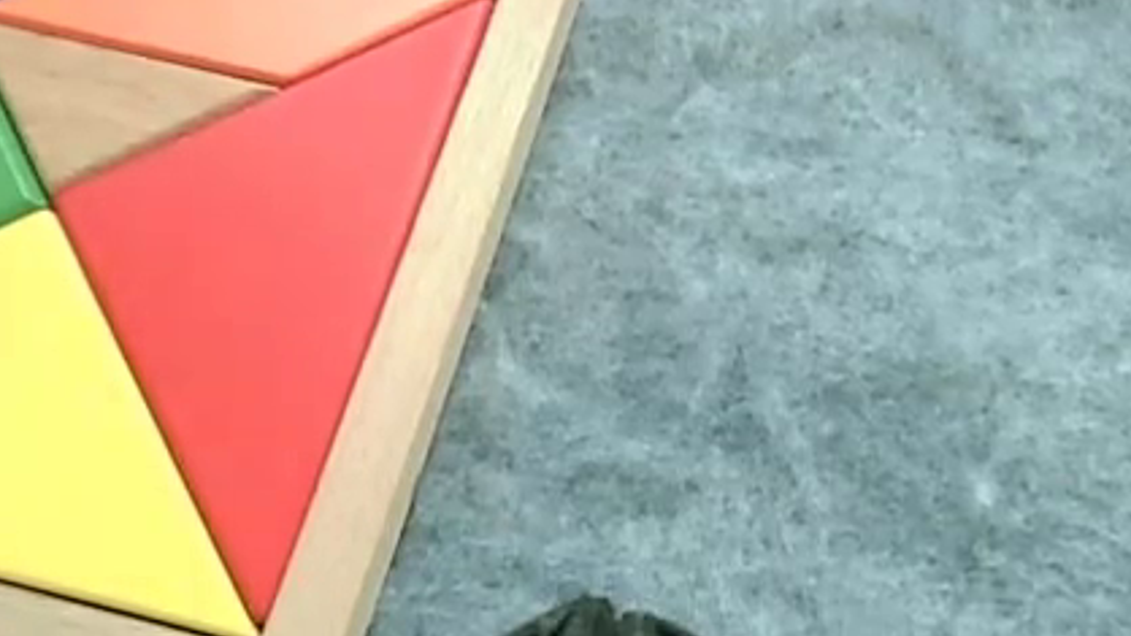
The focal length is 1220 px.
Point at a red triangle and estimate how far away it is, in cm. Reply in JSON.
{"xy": [242, 247], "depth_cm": 16.4}
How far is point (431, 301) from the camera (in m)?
0.163
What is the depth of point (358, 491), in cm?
15.4
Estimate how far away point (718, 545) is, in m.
0.161
